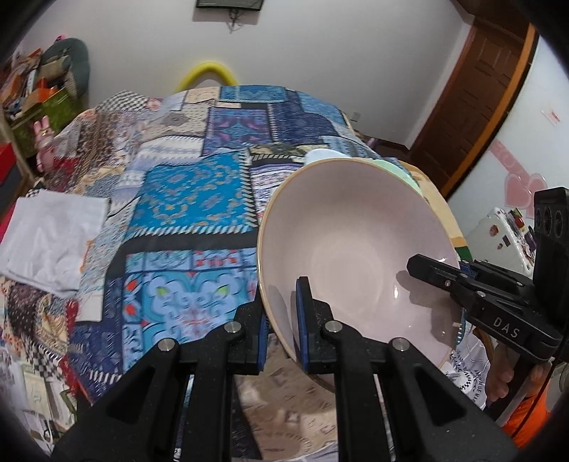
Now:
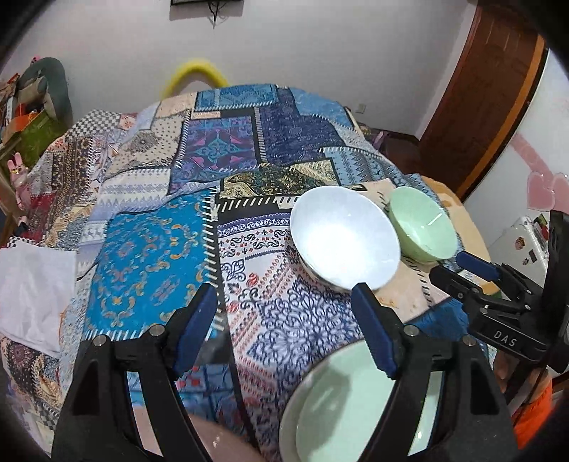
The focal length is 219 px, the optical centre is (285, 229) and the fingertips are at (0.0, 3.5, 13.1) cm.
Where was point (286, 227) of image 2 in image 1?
[300, 171]
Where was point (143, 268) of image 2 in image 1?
[194, 188]
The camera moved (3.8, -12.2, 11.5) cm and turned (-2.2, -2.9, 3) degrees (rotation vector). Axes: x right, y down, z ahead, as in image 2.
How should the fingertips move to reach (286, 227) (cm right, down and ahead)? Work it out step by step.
Same point in image 1: (300, 171)
Lens distortion: small
Without the rotation = (300, 171) rotated by (2.2, 2.9, -3) degrees = (308, 161)
Parallax in y = 161 - 227 = -66 px
Pixels from centre = 161 - 229 = -68 px
Depth = (focal length * move down - pixels from centre * move ahead) / parallax = (219 * (-12.2) - (-68) * 11.5) / (-66) = (-2671.8 - (-782)) / (-66) = -1889.8 / (-66) = 28.6 cm
Right of the camera = (x - centre x) * depth / focal length = (286 - 285) * 28.6 / 219 = 0.1 cm
Down from the camera = (y - centre y) * depth / focal length = (227 - 229) * 28.6 / 219 = -0.3 cm
Offset = (right, down, depth) - fingertips = (0.1, -0.3, 28.6) - (0.0, 3.5, 13.1) = (0.1, -3.8, 15.5) cm
Between the fingers? no
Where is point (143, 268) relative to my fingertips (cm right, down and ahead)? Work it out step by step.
Same point in image 1: (194, 188)
Lens distortion: too large to triangulate
Estimated depth ~ 22.8 cm
Right of the camera ~ -17.6 cm
Down from the camera ~ 4.8 cm
Offset = (right, down, depth) - fingertips = (-17.6, 4.8, 22.8) - (0.0, 3.5, 13.1) = (-17.6, 1.3, 9.7) cm
Between the fingers? no
